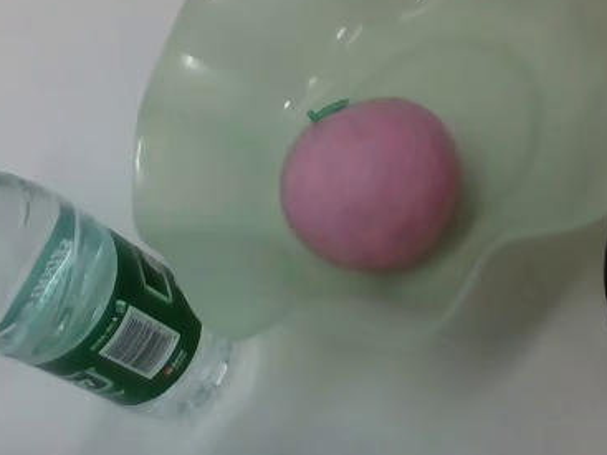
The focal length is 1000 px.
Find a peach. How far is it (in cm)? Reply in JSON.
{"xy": [369, 179], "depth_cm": 34.6}
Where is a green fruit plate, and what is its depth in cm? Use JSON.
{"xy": [508, 10], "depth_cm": 39.9}
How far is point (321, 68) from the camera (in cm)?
43.9
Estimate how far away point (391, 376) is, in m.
0.374
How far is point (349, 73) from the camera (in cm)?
43.6
